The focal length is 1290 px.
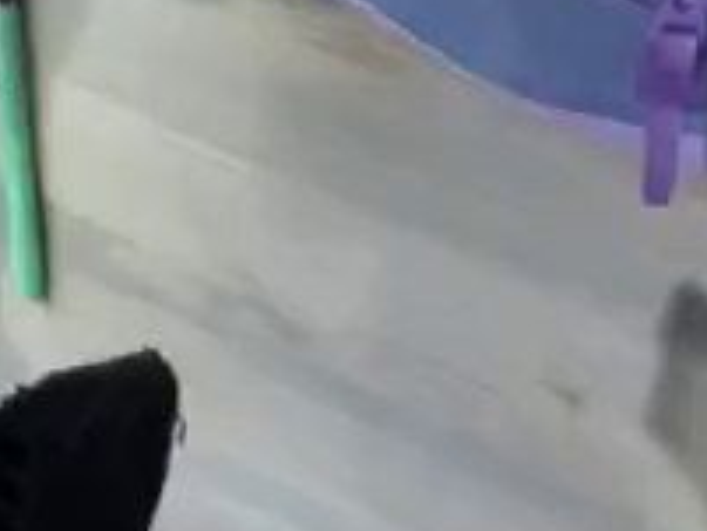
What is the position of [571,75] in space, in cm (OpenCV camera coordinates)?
(5.9, -5.1, 34.1)

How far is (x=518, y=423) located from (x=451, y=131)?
98mm

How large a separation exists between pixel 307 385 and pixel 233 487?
51 mm

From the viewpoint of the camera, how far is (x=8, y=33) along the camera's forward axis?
50.3cm

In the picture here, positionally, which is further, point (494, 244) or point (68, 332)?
point (68, 332)

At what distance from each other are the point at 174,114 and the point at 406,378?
0.13m

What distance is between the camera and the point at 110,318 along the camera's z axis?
496mm

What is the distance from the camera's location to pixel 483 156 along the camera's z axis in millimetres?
416

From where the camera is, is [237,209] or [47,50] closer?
[237,209]

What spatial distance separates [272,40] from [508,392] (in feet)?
0.49

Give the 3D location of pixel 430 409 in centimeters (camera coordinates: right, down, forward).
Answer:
(2.6, 4.8, 42.9)

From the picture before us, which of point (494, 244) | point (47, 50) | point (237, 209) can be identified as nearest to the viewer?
point (494, 244)

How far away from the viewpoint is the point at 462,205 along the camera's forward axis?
42.1 centimetres

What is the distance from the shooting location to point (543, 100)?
35.6 cm

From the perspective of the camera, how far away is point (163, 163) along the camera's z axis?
0.48m

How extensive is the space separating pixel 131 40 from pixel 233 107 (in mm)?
52

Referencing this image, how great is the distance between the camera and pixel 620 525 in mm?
398

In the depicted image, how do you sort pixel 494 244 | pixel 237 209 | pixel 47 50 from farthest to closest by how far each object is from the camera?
pixel 47 50 → pixel 237 209 → pixel 494 244

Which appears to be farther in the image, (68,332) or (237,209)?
(68,332)

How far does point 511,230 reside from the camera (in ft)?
1.35

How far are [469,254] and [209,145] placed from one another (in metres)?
0.11

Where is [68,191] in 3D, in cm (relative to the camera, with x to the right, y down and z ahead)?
(-10.8, -2.8, 50.3)

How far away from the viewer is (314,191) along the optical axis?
0.45 meters
